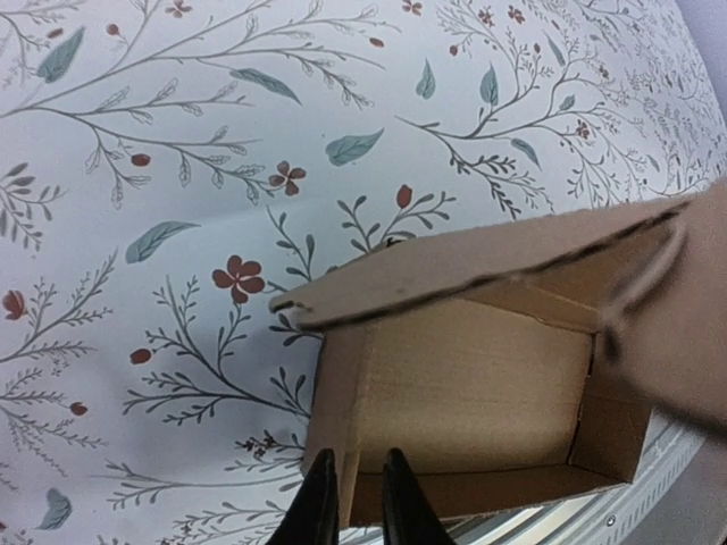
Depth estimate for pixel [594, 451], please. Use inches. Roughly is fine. 7 in
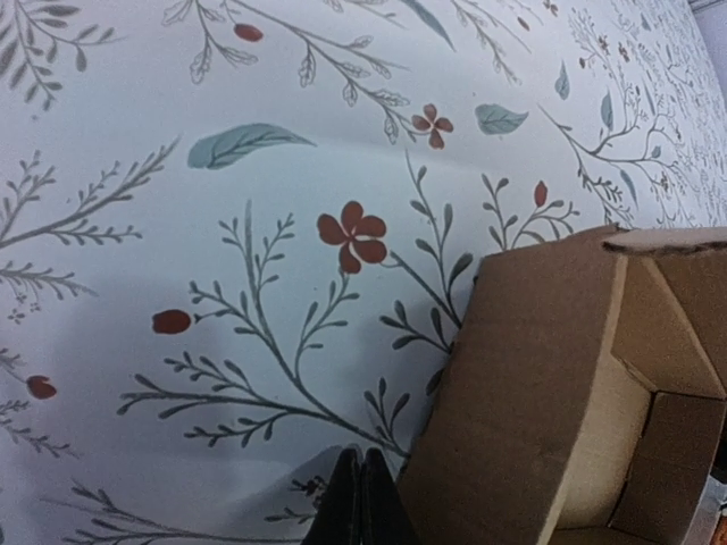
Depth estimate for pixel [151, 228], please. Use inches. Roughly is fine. 3 in
